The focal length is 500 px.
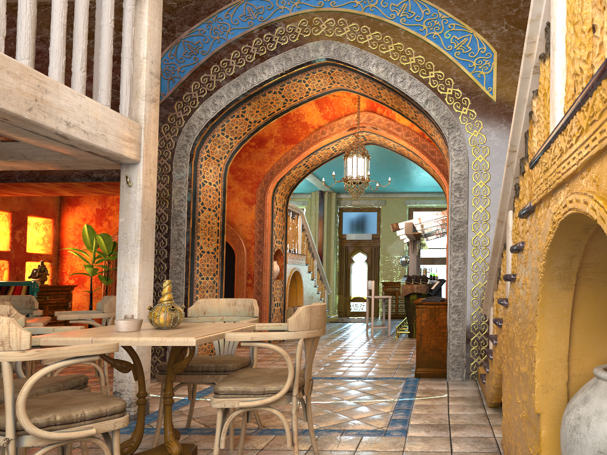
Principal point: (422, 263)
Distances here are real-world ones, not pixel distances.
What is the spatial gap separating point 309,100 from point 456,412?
5.54 meters

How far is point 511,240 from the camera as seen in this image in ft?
13.8

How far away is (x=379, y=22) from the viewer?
7.00 meters

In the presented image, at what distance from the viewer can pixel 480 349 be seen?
6.80 meters

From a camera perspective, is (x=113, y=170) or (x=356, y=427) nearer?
(x=356, y=427)

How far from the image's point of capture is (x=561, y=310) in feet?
7.99

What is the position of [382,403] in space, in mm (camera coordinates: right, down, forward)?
(-434, 1515, 5457)

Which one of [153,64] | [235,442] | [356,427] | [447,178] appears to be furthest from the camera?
[447,178]

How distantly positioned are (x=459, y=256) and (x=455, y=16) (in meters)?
3.32

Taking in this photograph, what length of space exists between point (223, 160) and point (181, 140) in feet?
3.22

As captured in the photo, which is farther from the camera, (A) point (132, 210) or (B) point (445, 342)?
(B) point (445, 342)

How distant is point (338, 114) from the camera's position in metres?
10.1

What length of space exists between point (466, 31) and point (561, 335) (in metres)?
5.69

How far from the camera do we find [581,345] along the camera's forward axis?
250 cm

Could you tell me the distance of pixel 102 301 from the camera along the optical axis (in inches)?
221

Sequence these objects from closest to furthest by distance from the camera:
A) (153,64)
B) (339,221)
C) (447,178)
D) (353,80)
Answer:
1. (153,64)
2. (353,80)
3. (447,178)
4. (339,221)

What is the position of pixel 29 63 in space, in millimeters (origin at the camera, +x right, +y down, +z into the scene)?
(-2839, -1424, 3595)

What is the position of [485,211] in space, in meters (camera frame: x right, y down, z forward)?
(0.81, -0.71, 6.85)

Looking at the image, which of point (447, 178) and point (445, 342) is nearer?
point (445, 342)

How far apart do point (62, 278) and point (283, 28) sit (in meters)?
7.26

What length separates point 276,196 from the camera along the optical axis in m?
10.5

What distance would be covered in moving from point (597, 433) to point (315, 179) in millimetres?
14349

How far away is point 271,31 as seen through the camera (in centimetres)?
705
